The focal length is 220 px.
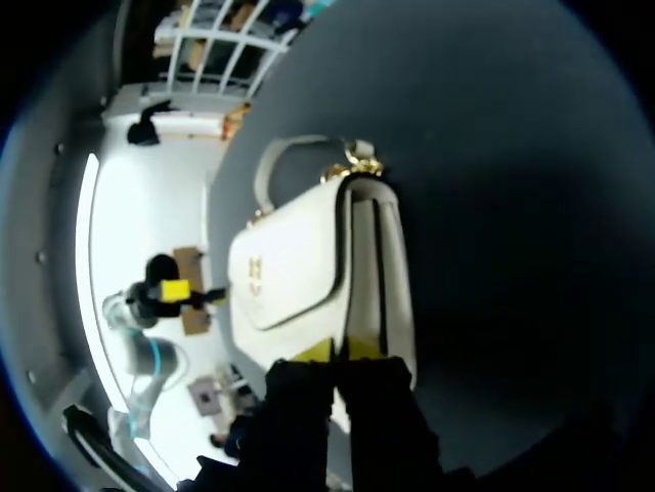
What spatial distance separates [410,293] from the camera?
0.11 metres

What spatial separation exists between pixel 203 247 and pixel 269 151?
2.45m

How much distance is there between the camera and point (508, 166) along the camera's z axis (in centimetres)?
7.1

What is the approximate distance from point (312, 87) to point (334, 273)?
0.20 m

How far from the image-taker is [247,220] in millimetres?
346

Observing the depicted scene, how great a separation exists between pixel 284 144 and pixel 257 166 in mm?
104

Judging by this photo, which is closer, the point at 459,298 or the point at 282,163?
the point at 459,298

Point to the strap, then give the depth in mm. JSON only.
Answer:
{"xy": [268, 174], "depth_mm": 264}

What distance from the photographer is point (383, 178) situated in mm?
116

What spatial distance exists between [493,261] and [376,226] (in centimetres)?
6.5

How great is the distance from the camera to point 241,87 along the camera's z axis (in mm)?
2570

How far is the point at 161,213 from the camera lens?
1896 millimetres

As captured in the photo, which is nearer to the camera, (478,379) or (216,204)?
(478,379)

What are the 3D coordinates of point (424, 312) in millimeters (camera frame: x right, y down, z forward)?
(48, 32, 113)

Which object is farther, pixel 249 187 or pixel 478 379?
pixel 249 187

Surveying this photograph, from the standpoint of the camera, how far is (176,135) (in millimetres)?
2015

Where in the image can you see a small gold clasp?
(251, 269)

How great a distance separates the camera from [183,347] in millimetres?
1931

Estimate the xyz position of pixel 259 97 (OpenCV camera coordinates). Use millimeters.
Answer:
(-149, -299, 315)
